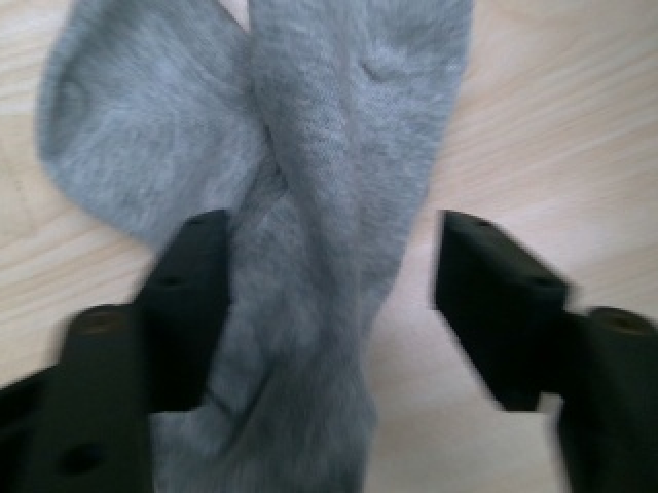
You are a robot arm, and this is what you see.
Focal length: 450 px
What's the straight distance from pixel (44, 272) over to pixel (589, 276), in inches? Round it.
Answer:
7 in.
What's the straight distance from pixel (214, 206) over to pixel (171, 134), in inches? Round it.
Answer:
1 in.
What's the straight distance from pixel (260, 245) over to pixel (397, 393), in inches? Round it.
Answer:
3 in.
